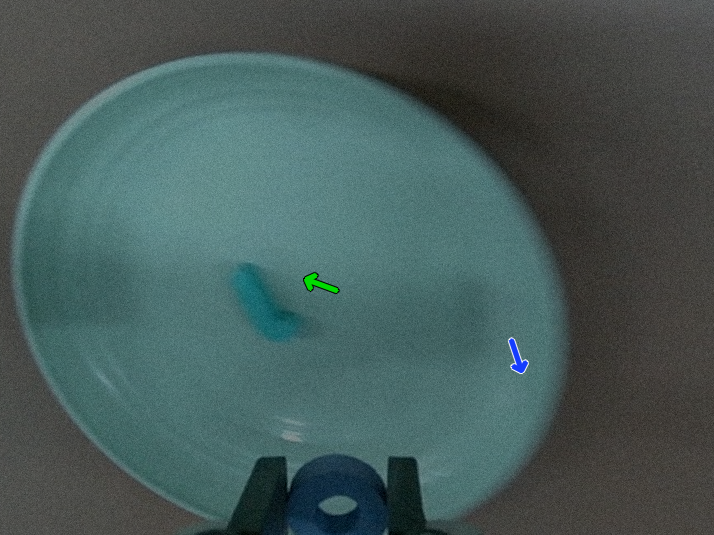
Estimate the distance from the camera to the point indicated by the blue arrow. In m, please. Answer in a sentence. Its depth is about 0.221 m.
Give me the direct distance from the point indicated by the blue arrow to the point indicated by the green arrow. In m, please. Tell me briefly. About 0.084 m apart.
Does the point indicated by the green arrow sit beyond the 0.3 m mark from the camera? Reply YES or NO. NO
